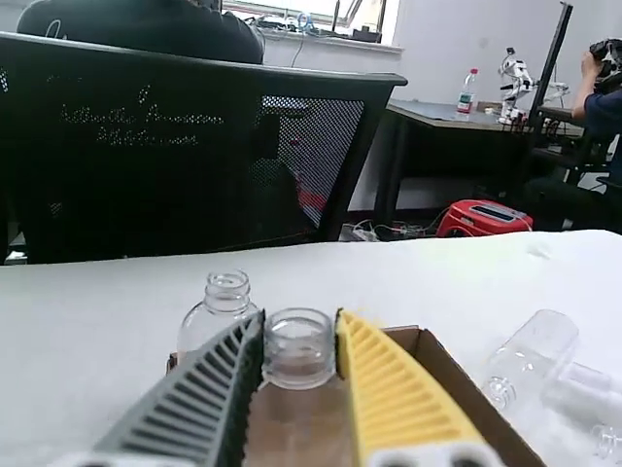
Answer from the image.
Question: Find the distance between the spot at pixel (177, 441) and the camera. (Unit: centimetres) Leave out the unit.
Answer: 8.0

